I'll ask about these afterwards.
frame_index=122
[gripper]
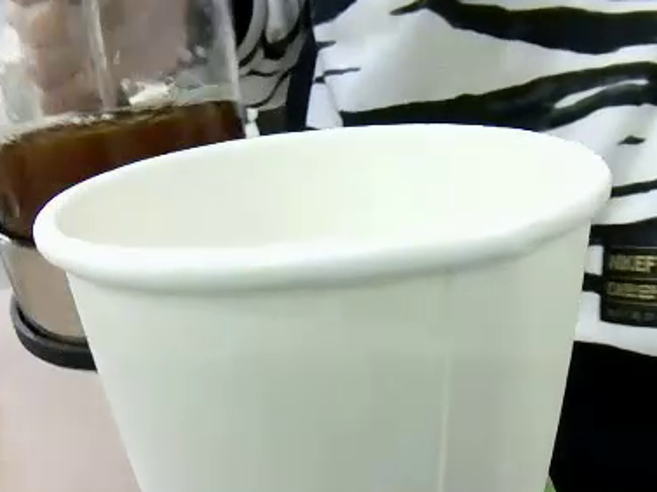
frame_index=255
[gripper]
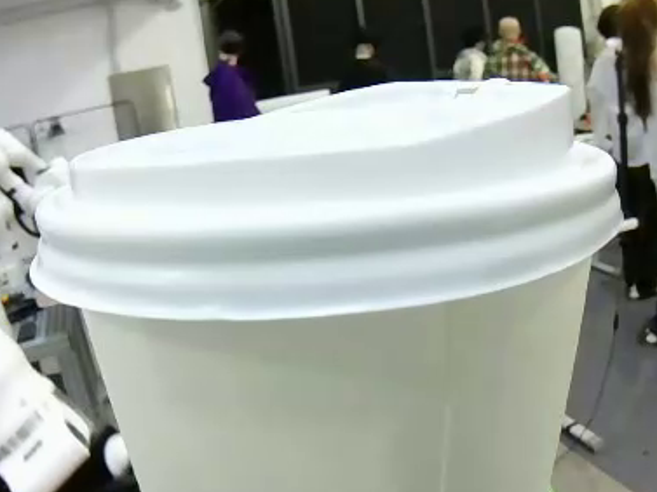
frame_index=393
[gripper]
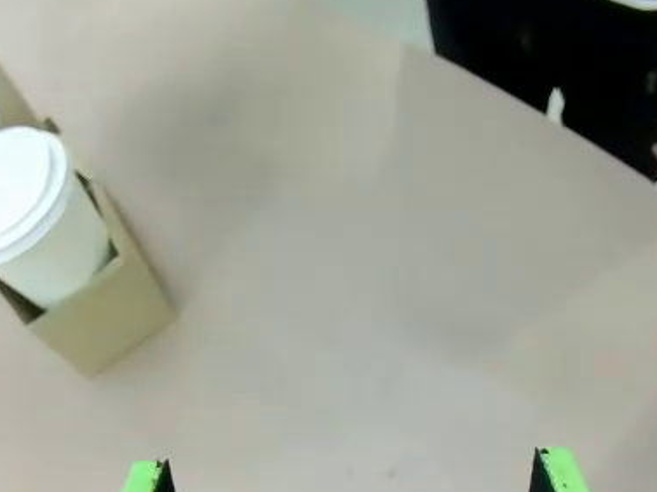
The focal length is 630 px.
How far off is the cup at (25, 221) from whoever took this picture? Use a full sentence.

Looking through the camera, the cup at (25, 221) is about 32.0 cm away.

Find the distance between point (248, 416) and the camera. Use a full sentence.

The z-distance from the camera to point (248, 416) is 41.6 cm.

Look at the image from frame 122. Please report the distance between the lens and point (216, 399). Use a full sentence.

The distance between the lens and point (216, 399) is 6.8 cm.

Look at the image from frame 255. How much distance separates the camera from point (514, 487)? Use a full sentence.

The image puts point (514, 487) at a depth of 7.7 cm.

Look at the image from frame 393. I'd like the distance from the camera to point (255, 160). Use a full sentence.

As far as I can tell, point (255, 160) is 53.2 cm from the camera.

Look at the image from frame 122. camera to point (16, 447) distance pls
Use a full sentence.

Point (16, 447) lies at roughly 37.6 cm from the camera.

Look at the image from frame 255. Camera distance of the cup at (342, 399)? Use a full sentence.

The cup at (342, 399) appears at a camera distance of 6.4 cm.

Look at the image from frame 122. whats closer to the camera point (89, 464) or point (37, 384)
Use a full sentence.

In the comparison between point (89, 464) and point (37, 384), the closer to the camera is point (89, 464).

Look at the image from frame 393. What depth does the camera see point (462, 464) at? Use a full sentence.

Point (462, 464) appears at a camera distance of 37.7 cm.

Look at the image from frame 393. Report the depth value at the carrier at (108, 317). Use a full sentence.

The carrier at (108, 317) sits 41.8 cm from the camera.

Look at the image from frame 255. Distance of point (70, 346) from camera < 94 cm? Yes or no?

No

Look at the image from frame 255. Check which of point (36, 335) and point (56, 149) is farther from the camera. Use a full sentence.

Comparing point (36, 335) with point (56, 149), the object at greater depth is point (56, 149).

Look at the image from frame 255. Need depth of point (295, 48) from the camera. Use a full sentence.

The depth of point (295, 48) is 645.6 cm.

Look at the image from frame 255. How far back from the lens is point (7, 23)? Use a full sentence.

From the lens, point (7, 23) is about 548.9 cm away.

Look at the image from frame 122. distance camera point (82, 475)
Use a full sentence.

The depth of point (82, 475) is 34.0 cm.

